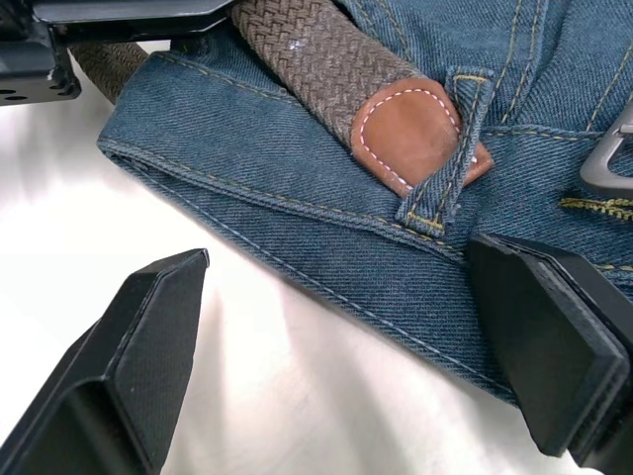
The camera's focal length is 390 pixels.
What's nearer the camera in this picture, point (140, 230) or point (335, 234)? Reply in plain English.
Point (335, 234) is in front.
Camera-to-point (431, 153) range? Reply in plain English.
Its depth is about 10.3 cm.
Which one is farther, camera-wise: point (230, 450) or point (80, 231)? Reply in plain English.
Point (80, 231), I'd say.
